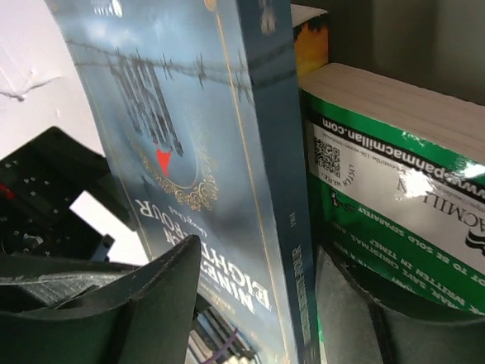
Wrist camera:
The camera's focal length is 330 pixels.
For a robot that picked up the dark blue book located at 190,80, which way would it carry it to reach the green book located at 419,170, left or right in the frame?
right
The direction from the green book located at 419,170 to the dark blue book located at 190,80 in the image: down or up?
up
